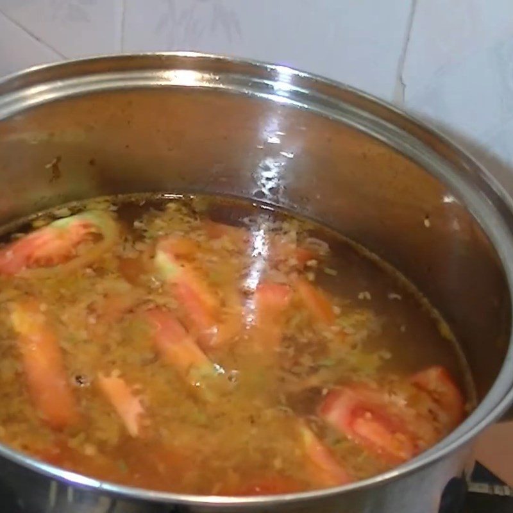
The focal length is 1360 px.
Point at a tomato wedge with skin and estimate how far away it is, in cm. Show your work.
Position in the image: (369, 423)
Opposite edges: (327, 395), (415, 454)
Size in the image = √((415 − 327)² + (454 − 395)²) = 106 px
True size ≈ 4.7 cm
Depth = focal length × true size ÷ size in the image = 1360 × 4.7 ÷ 106 = 60.3 cm
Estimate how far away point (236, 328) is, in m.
0.644
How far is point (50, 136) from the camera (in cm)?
67.8
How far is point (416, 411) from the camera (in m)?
0.618
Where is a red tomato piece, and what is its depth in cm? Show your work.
Position in the image: (442, 393)
Opposite edges: (425, 369), (461, 420)
Size in the image = √((461 − 425)² + (420 − 369)²) = 62 px
True size ≈ 3.0 cm
Depth = focal length × true size ÷ size in the image = 1360 × 3.0 ÷ 62 = 65.8 cm
